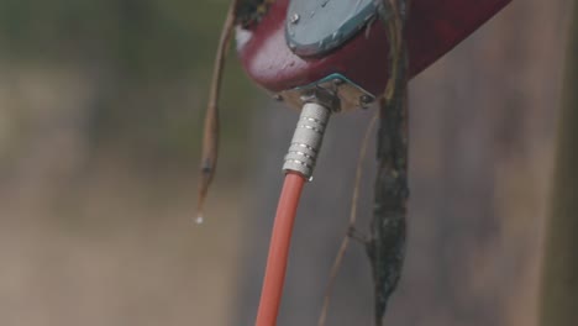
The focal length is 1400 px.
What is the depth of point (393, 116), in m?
0.793
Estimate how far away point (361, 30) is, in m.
0.762
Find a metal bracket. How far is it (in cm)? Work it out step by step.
Position in the image: (334, 91)
Endpoints: (276, 94), (374, 96)
Size in the image = √((374 − 276)² + (96 − 94)²) = 98 px
Physical size ≈ 5.6 cm
Depth = focal length × physical size / size in the image = 1400 × 5.6 / 98 = 80.0 cm
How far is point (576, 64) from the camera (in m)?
0.904
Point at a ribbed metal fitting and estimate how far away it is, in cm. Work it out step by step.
Position in the image: (306, 140)
Endpoints: (298, 172), (319, 104)
Size in the image = √((319 − 298)² + (172 − 104)²) = 71 px
Physical size ≈ 3.9 cm
Depth = focal length × physical size / size in the image = 1400 × 3.9 / 71 = 76.9 cm
